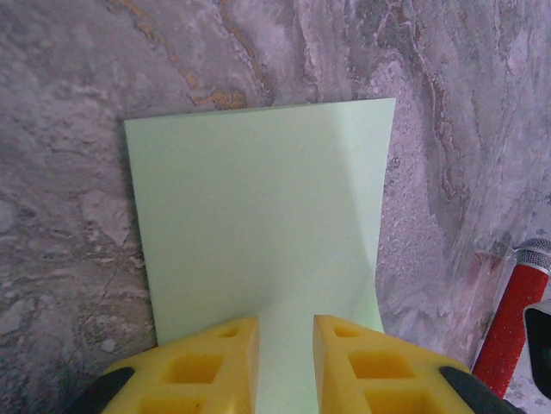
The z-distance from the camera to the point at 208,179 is 7 cm.
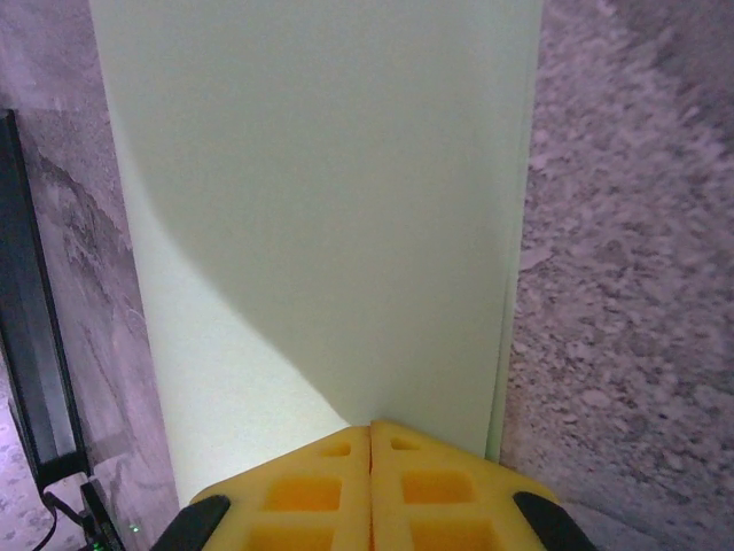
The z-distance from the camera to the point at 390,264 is 8 cm.
